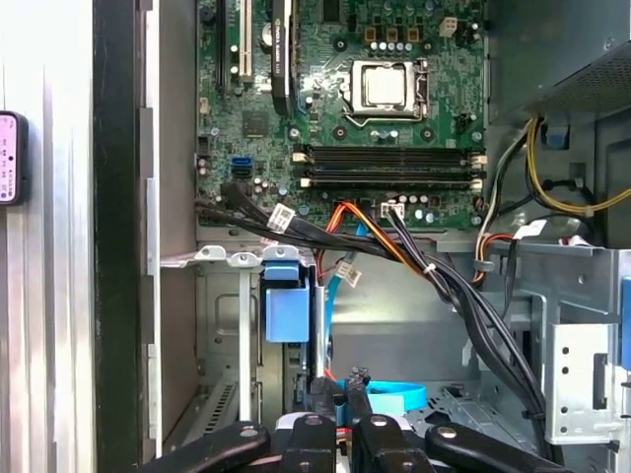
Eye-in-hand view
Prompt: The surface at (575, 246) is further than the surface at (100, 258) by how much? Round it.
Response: 5cm

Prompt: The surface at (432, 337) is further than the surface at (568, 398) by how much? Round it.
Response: 16cm

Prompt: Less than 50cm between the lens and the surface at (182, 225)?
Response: Yes

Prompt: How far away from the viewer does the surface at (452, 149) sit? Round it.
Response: 33cm

